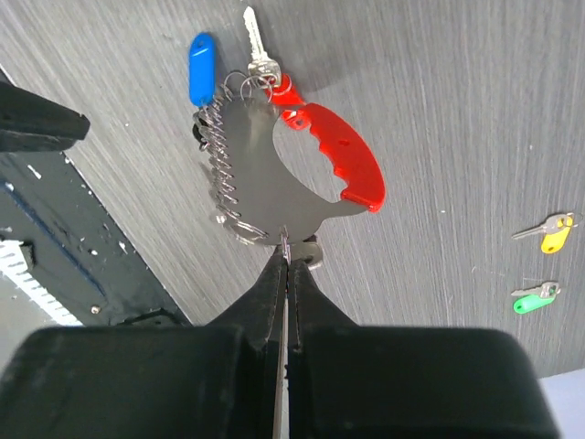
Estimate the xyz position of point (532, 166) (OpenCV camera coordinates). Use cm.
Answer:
(21.6, -4.7, 32.1)

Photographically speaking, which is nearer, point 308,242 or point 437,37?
point 308,242

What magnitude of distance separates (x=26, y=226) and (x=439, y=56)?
0.366 m

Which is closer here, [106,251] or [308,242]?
[308,242]

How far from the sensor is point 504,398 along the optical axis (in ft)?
0.099

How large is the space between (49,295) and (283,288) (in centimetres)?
35.8

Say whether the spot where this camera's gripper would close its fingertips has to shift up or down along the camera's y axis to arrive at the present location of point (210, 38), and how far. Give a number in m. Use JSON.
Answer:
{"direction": "up", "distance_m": 0.138}

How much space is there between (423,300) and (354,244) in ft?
0.416

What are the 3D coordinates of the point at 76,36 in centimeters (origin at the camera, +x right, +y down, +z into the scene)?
(-14.4, -12.1, 23.4)

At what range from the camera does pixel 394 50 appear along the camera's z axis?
10.05 inches

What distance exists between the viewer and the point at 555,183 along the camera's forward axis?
1.092ft

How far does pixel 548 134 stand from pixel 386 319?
25.3 cm

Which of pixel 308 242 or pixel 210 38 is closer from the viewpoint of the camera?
pixel 308 242

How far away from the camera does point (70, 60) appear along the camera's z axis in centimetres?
24.1

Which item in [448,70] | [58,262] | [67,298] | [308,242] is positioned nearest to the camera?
[308,242]

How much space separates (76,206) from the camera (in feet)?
1.002

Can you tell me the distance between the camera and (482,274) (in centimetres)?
39.6

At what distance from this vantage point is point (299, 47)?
0.816 feet

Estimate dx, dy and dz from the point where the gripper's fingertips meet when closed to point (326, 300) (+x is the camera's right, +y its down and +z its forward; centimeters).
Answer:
(1.1, 0.3, -5.5)

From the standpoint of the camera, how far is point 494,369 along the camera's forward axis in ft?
0.104

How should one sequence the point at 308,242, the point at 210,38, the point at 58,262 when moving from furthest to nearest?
the point at 58,262
the point at 210,38
the point at 308,242

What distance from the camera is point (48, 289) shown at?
35.3cm

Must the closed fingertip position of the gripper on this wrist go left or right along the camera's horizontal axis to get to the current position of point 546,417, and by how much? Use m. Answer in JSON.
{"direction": "right", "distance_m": 0.024}

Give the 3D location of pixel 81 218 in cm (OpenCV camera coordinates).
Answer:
(-18.7, -0.1, 31.3)

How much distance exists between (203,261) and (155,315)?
94mm

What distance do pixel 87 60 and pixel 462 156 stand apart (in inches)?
11.84

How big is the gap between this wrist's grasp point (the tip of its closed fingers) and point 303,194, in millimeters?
38
